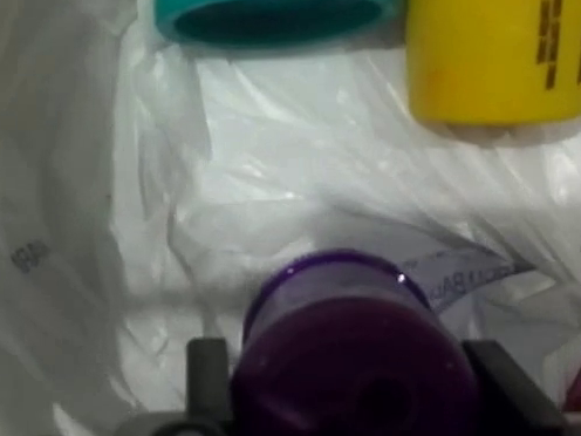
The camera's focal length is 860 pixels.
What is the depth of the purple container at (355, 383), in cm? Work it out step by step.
Physical span ≈ 4.2 cm
Edges: (233, 394), (477, 394)
Apparent span = 477 − 233 = 244 px
Depth = focal length × physical span / apparent span = 860 × 4.2 / 244 = 14.8 cm
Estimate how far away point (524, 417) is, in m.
0.14
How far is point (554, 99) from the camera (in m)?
0.17
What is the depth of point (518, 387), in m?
0.14
